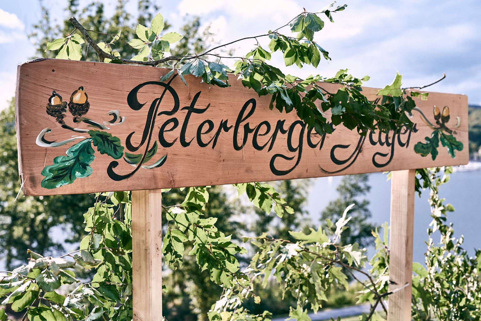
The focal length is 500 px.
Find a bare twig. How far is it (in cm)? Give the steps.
Location: (426, 85)
Edges: (403, 90), (445, 77)
Size in pixels = sqrt((445 - 403)**2 + (90 - 77)**2) = 44 px
Actual size ~ 12.0 cm
Depth = focal length * actual size / size in pixels = 500 * 12.0 / 44 = 136.4 cm
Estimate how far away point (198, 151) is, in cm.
103.0
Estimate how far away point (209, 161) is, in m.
1.044
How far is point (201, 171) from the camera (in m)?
1.036
